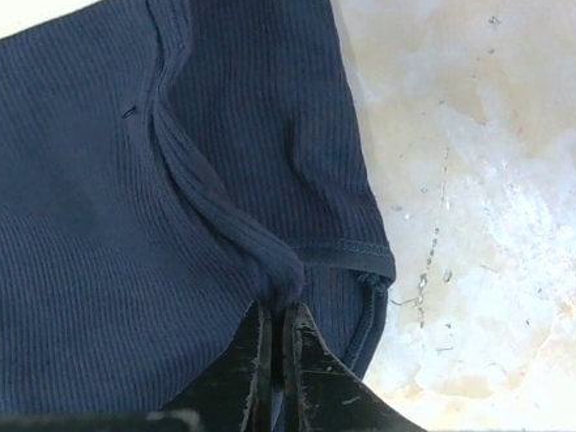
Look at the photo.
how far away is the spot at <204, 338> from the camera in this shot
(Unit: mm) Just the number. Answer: 172
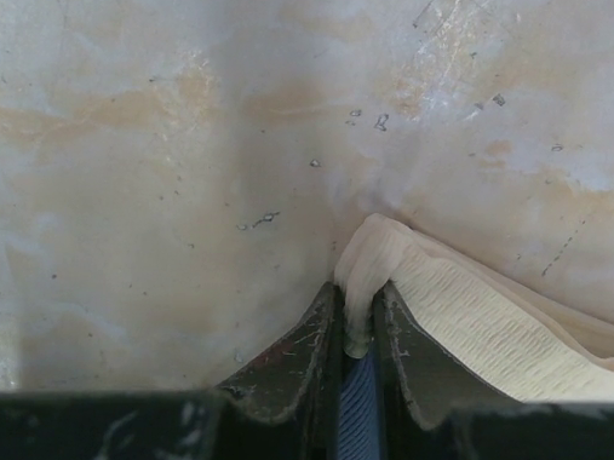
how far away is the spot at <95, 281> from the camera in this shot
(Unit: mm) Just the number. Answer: 148
